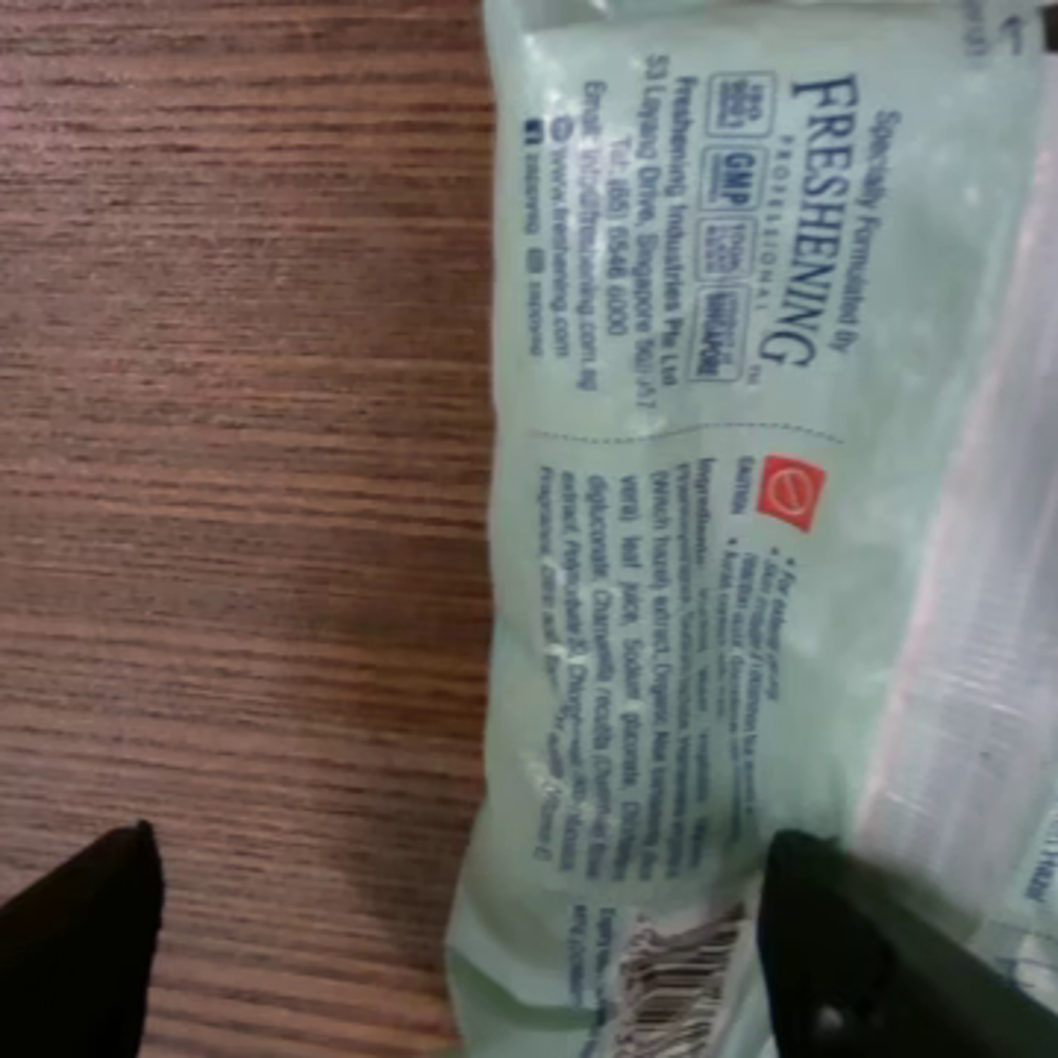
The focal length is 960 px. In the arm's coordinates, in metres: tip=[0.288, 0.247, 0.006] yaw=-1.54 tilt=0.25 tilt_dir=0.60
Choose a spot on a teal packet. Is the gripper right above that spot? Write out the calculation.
Teal packet: pixel (950, 495)
Going straight down, the gripper lands at: (483, 780)
Error right in the image ≈ 0.039 m
Error up in the image ≈ 0.041 m
Image right, in the arm's axes = (cos(yaw), sin(yaw)) = (cos(-1.54), sin(-1.54)) = (0.031, -1.000)
Image up, in the arm's axes = (-sin(yaw), cos(yaw)) = (1.000, 0.031)
Move = error right × image right + error up × image up = 0.039 × (0.031, -1.000) + 0.041 × (1.000, 0.031) = (0.042, -0.038) m
Target = tip + move = (0.288, 0.247) + (0.042, -0.038) = (0.330, 0.209) m
Distance to move = √(0.042² + (-0.038)²) = 0.057 m
Lined up (within 0.02 m)? 0.057 ≥ 0.02, so no
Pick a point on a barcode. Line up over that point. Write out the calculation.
Barcode: pixel (677, 965)
Going straight down, the gripper lands at: (483, 780)
Error right in the image ≈ 0.023 m
Error up in the image ≈ -0.011 m
Image right, in the arm's axes = (cos(yaw), sin(yaw)) = (cos(-1.54), sin(-1.54)) = (0.031, -1.000)
Image up, in the arm's axes = (-sin(yaw), cos(yaw)) = (1.000, 0.031)
Move = error right × image right + error up × image up = 0.023 × (0.031, -1.000) + (-0.011) × (1.000, 0.031) = (-0.010, -0.023) m
Target = tip + move = (0.288, 0.247) + (-0.010, -0.023) = (0.278, 0.224) m
Distance to move = √((-0.010)² + (-0.023)²) = 0.025 m
Already lined up (within 0.02 m)? 0.025 ≥ 0.02, so no
